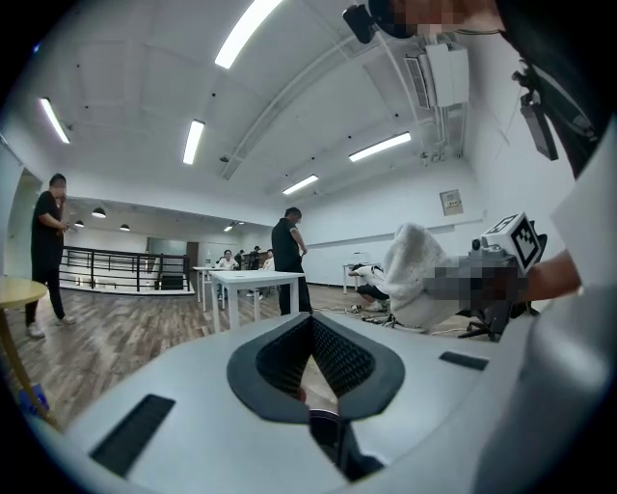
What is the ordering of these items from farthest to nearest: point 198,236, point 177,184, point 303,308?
point 198,236, point 177,184, point 303,308

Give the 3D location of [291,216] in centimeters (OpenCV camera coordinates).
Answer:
(-25.5, -39.9, 206.8)

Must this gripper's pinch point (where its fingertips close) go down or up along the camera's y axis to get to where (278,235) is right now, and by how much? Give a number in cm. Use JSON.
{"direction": "up", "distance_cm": 16.1}

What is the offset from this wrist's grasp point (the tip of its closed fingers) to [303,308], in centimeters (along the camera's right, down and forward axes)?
(-8.1, 70.7, 153.7)

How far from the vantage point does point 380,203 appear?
11.691 feet

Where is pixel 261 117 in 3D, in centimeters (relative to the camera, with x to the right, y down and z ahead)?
(-84.6, -226.2, 203.9)

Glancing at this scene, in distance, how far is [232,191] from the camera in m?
4.06

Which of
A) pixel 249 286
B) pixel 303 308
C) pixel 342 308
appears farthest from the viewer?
pixel 342 308

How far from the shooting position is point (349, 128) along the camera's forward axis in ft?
7.96

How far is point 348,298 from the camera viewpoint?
10.023ft

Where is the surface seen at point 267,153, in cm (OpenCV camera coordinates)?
(-101.4, -219.6, 314.1)

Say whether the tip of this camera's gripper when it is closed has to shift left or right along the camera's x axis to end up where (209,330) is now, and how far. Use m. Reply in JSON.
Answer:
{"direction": "left", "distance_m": 1.236}

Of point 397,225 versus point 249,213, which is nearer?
point 397,225

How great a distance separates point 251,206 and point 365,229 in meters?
3.60

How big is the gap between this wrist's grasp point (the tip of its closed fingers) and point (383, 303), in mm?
2472

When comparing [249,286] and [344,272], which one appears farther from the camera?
[344,272]

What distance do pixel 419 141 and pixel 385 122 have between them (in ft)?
3.06

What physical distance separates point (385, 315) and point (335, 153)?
344.9 cm

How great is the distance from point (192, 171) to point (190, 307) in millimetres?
3482

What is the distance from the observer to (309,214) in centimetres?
524.7

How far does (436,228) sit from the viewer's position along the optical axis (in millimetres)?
2719

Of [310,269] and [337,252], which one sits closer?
[337,252]

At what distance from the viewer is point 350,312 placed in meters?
2.17

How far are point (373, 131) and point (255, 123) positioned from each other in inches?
90.73

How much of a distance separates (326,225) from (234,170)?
10.476ft

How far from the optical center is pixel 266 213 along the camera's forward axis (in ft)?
16.03

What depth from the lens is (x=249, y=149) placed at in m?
2.83
